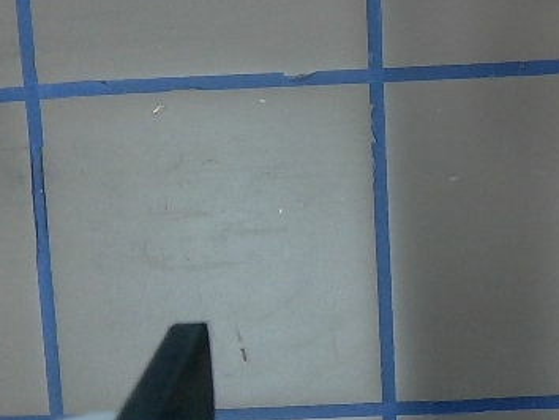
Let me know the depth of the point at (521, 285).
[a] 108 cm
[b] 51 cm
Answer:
[b]
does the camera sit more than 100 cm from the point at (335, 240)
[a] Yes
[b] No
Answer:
[b]
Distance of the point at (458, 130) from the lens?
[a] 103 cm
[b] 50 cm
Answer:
[b]
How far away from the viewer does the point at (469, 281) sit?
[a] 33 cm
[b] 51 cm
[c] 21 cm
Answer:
[b]
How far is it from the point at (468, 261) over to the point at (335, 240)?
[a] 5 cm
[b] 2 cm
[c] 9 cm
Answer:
[c]
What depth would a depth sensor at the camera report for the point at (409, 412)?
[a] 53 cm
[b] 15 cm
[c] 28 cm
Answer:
[a]
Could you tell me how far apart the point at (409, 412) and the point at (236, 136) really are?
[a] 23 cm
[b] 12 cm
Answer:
[a]
